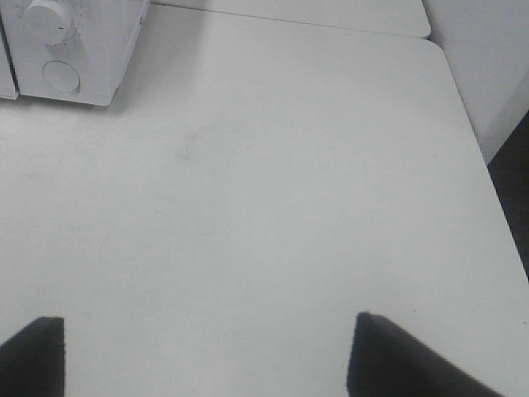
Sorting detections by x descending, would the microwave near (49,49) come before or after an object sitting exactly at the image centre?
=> after
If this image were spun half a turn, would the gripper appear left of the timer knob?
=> yes
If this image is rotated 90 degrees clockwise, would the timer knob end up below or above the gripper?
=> above
